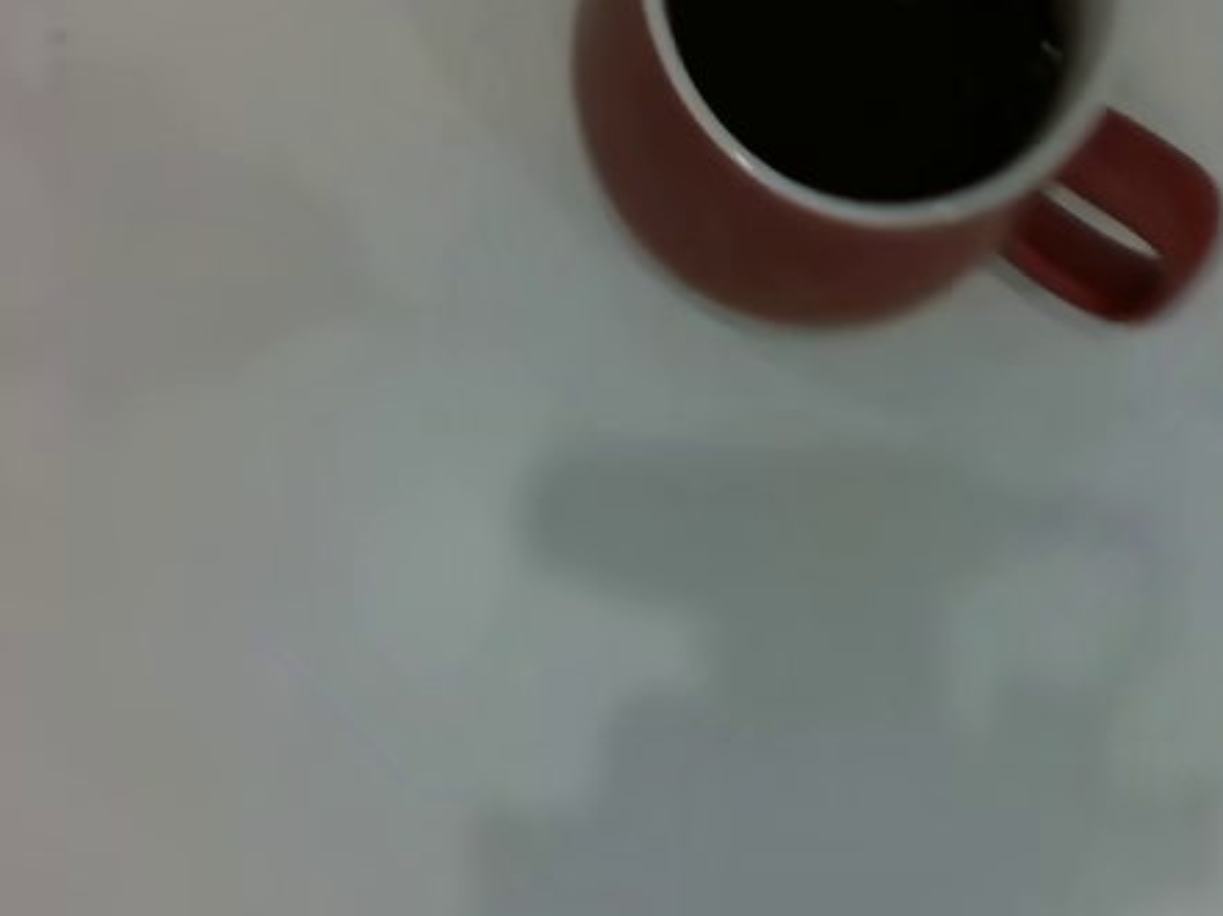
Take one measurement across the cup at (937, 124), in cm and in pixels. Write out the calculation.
Real size: about 11.1 cm
Edges: (579, 124), (1135, 124)
Size in the image = 1135 - 579 = 556 px
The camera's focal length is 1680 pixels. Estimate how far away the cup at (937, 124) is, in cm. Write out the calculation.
Distance from the camera = focal length * real size / size in the image = 1680 * 11.1 / 556 = 33.5 cm
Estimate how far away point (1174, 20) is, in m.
0.372
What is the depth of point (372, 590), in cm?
34.2
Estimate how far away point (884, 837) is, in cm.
36.2
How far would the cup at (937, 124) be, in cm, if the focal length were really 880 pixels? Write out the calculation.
Distance from the camera = focal length * real size / size in the image = 880 * 11.1 / 556 = 17.6 cm
